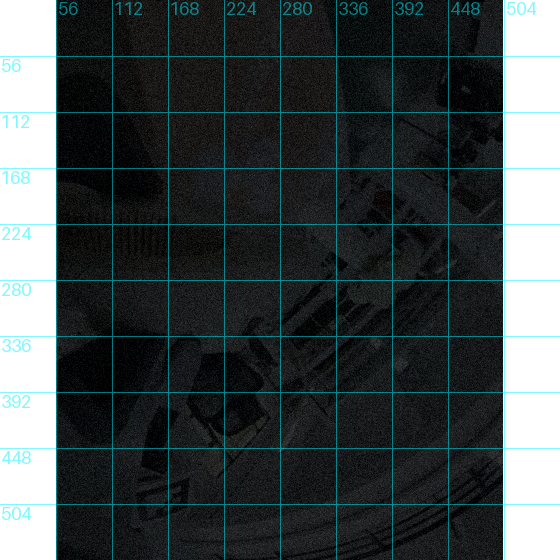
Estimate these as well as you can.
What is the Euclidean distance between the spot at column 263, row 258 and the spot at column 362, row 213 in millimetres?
2486 millimetres
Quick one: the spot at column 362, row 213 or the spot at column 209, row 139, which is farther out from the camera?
The spot at column 362, row 213
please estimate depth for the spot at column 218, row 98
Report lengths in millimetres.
145 millimetres
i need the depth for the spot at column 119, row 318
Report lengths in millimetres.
64 millimetres
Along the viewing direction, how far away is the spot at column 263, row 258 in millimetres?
85 millimetres
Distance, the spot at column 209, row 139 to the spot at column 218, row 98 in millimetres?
44 millimetres
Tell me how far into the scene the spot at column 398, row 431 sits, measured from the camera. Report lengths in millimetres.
1918 millimetres
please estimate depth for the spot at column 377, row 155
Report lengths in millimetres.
1685 millimetres
